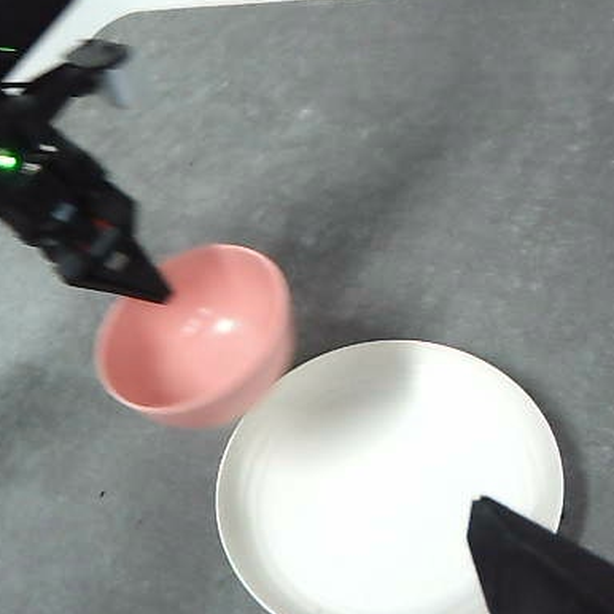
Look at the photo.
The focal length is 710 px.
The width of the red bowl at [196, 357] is 5.0 inches.
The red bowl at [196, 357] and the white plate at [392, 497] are 6.2 inches apart.
